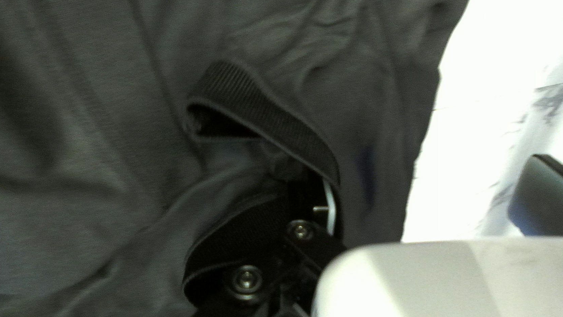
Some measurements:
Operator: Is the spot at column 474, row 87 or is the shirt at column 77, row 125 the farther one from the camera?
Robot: spot at column 474, row 87
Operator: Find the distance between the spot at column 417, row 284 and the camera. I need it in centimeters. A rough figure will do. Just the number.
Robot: 7
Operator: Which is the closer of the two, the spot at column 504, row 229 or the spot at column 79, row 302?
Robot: spot at column 79, row 302
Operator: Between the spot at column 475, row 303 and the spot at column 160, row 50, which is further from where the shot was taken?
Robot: spot at column 160, row 50
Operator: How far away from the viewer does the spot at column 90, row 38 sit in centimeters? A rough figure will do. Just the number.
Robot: 13
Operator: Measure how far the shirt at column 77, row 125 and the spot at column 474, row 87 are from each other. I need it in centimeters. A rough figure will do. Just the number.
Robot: 29
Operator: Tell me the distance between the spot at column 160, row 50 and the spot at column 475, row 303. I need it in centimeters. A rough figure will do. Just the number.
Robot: 14
